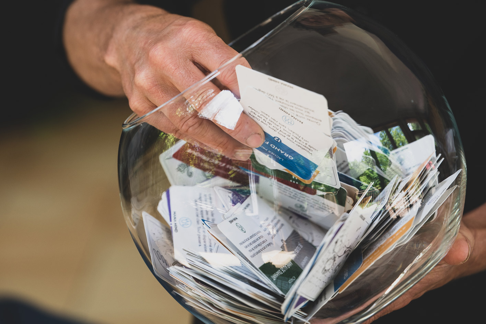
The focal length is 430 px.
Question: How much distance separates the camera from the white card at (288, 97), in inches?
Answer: Its depth is about 9.6 in.

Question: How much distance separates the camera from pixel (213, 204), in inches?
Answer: Its depth is about 11.6 in.

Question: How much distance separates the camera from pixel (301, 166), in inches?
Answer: Its depth is about 11.0 in.

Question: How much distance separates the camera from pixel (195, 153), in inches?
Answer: Its depth is about 11.4 in.

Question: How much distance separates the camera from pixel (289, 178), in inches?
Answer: Its depth is about 11.6 in.

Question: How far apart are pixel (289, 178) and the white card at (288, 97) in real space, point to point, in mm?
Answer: It comes to 71 mm.

